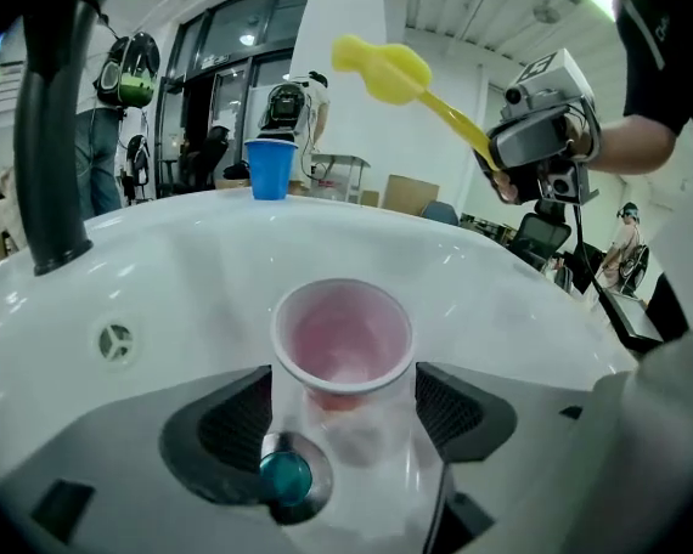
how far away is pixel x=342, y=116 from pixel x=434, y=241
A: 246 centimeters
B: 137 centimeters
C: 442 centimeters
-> A
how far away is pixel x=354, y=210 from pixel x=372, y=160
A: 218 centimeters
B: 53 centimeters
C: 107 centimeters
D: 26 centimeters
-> A
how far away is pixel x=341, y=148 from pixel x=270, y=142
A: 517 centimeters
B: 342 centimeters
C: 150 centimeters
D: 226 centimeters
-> D
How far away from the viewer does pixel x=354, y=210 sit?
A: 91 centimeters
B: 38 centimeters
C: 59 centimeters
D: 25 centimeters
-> D
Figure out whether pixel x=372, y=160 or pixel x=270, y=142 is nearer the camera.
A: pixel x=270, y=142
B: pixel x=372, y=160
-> A
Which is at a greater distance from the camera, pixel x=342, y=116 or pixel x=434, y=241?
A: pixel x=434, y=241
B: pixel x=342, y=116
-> B
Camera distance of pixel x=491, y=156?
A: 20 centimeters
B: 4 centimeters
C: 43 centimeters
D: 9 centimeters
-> D
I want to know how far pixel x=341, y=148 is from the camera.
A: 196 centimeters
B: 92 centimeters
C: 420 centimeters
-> A
